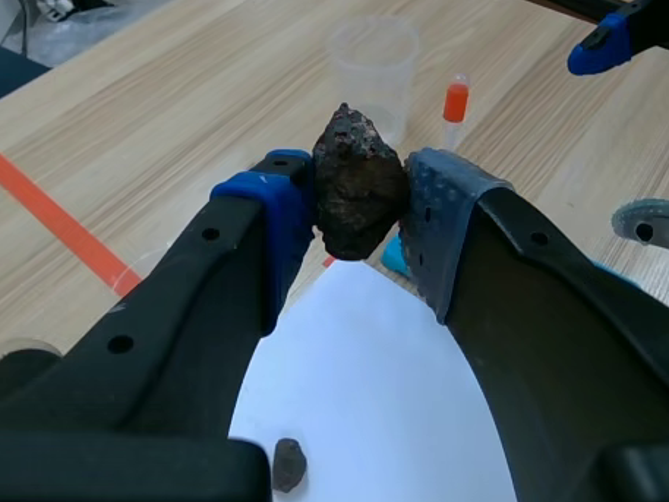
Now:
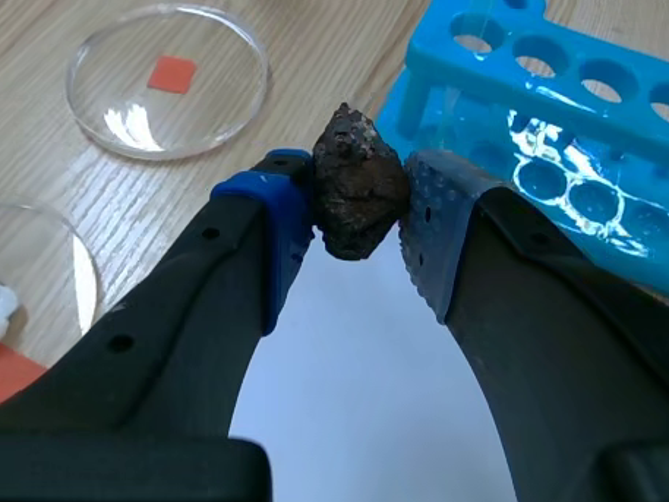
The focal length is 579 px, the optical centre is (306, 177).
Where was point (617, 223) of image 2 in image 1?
hidden
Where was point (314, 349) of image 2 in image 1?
[334, 350]
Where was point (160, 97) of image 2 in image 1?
hidden
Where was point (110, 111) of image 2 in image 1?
hidden
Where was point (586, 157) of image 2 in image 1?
hidden
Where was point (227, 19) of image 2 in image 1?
hidden
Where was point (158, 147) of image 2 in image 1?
hidden
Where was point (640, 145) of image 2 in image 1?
hidden
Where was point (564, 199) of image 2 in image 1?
hidden
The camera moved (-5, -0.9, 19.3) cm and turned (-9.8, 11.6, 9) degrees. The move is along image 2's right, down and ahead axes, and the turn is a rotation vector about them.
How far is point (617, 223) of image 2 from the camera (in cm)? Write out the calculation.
In image 1: hidden, so can't triangulate
Depth ≈ 20.8 cm
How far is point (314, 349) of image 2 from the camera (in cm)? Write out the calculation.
In image 1: (334, 350)
Lens distortion: small
Corrected for the turn = (334, 350) rotated by (9.8, -11.6, -9) degrees = (236, 250)
Disparity in y = 250 - 349 = -99 px
Pixels from centre = 250 - 177 = 73 px
Depth = (focal length · move down - pixels from centre · move ahead) / disparity = (579 · (-0.9) - 73 · 19.3) / (-99) = (-521.1 - 1408.9) / (-99) = -1930 / (-99) = 19.5 cm
